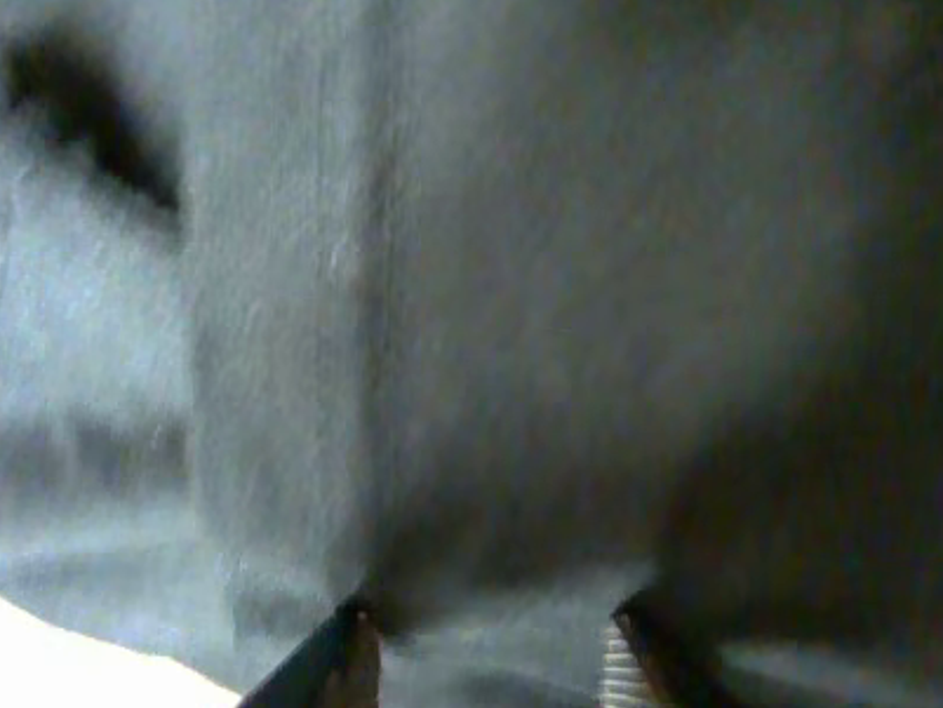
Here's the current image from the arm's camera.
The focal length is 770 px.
Q1. In the gripper's frame, what's the up/down move from the current aim to the black garment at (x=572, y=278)?
A1. Up 4.4 cm

Q2. What left-right shift would put the TCP in line with the black garment?
A2. Right 1.0 cm

Q3. So how far away from us is the black garment in this picture?
A3. 8.7 cm

